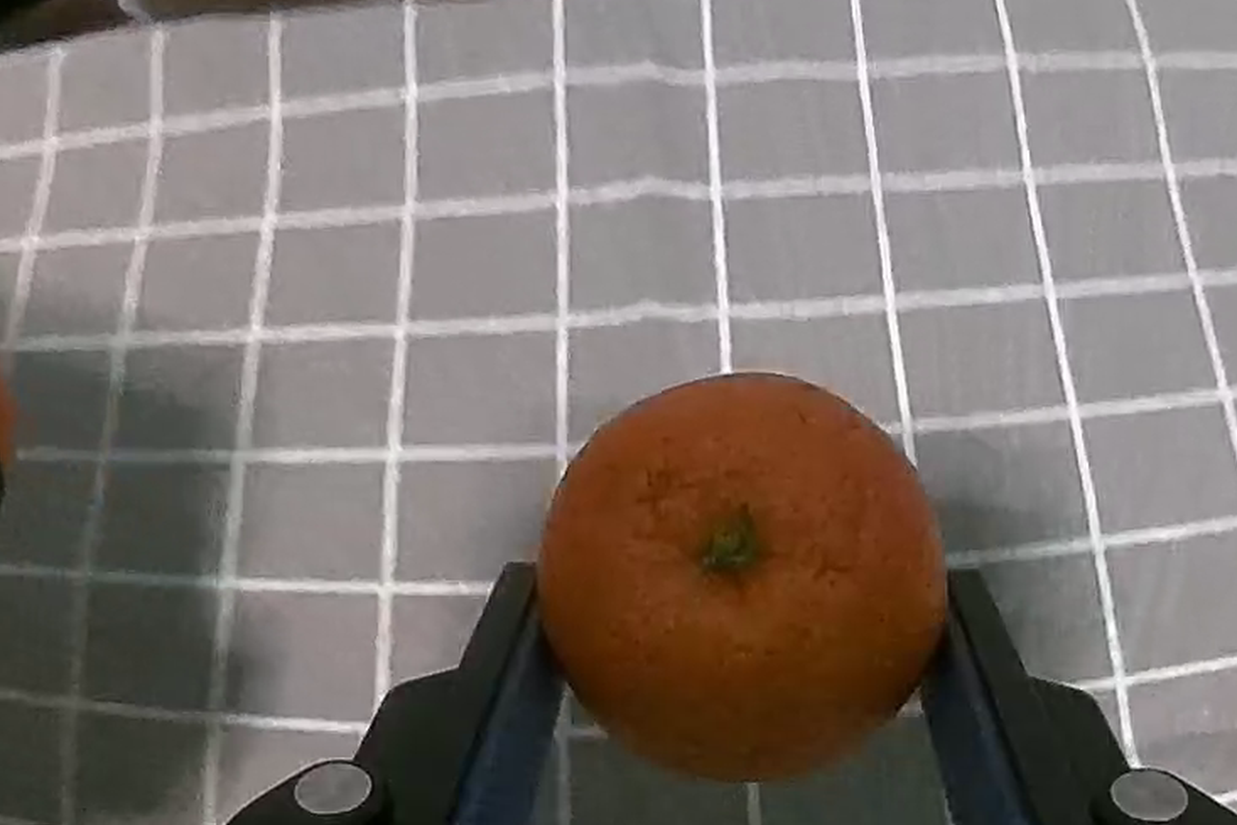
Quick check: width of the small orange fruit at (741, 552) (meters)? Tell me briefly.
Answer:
Close to 0.039 metres.
